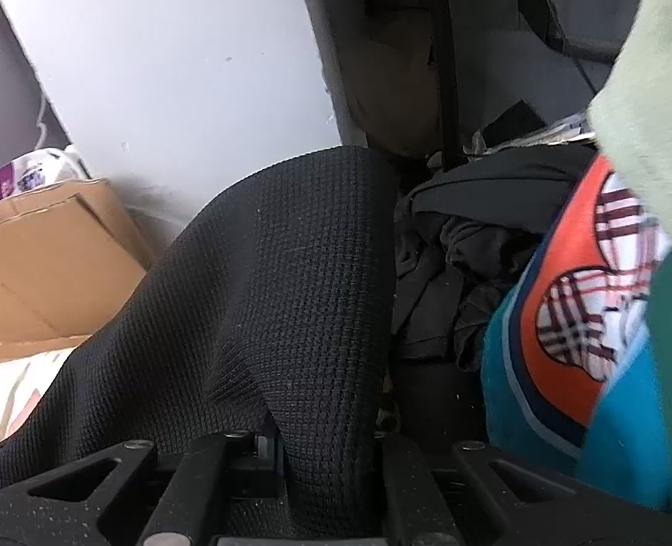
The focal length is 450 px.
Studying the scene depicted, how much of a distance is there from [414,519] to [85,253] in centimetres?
44.0

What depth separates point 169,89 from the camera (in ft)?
1.119

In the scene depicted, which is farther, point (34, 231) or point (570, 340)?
point (34, 231)

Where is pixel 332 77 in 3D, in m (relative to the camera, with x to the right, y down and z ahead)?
(-0.001, -0.164, 0.361)

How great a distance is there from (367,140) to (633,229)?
1.796 ft

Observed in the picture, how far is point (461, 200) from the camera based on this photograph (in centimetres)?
31.4

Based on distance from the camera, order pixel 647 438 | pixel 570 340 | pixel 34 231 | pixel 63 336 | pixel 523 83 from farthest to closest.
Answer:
pixel 63 336, pixel 523 83, pixel 34 231, pixel 570 340, pixel 647 438

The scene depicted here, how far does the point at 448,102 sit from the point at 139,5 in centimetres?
33.2

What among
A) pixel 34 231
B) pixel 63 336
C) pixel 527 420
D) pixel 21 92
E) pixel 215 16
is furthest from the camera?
pixel 21 92

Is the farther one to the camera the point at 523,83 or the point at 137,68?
the point at 523,83

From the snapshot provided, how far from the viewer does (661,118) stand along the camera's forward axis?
8.8 cm

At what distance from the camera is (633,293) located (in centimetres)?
13.7

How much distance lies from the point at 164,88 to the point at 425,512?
0.371 m

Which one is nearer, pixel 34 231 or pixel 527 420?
pixel 527 420

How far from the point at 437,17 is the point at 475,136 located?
0.156 meters

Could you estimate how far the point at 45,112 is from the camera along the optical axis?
25.01 inches

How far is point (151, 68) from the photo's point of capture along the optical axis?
32.7 centimetres

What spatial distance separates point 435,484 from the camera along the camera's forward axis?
72 millimetres

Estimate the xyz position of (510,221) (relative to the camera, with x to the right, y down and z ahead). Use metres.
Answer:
(0.115, -0.035, 0.286)

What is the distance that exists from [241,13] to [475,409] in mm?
344

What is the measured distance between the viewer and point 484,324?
0.311 metres

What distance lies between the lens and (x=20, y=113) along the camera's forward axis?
61.6cm

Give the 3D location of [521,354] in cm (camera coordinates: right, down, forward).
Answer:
(8.9, 3.7, 20.4)
